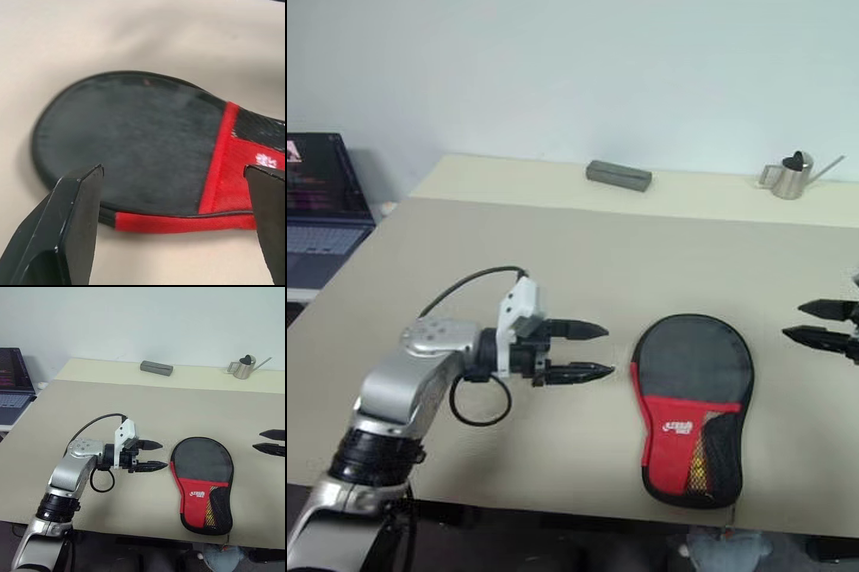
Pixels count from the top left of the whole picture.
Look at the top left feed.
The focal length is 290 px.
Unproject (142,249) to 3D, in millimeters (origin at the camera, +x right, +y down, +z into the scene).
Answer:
(0, 68, 182)

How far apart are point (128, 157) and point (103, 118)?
5.3 centimetres

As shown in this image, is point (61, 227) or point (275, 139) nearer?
point (61, 227)

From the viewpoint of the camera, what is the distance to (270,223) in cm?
8.4

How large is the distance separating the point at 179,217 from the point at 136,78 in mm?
174

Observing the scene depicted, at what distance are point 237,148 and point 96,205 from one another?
0.172 m

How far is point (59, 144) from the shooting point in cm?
23.7

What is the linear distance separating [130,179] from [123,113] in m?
0.079

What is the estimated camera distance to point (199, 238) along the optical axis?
0.188 metres

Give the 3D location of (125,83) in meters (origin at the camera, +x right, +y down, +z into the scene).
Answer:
(-0.017, -0.061, 0.304)

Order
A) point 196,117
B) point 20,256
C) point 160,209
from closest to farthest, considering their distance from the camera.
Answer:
point 20,256, point 160,209, point 196,117

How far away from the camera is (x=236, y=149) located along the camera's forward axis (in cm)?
23.6

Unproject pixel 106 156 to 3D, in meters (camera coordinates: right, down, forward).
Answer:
(-0.029, 0.012, 0.230)

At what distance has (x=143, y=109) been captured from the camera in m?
0.277

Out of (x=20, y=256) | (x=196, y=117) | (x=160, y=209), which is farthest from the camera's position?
(x=196, y=117)

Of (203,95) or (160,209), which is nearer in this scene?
(160,209)

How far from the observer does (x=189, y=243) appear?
0.186 m

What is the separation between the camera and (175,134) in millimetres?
252

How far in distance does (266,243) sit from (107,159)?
15.7 cm

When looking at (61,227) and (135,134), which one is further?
(135,134)

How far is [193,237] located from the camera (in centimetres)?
18.9

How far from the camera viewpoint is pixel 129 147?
0.239 m

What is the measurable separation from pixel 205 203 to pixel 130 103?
0.129m
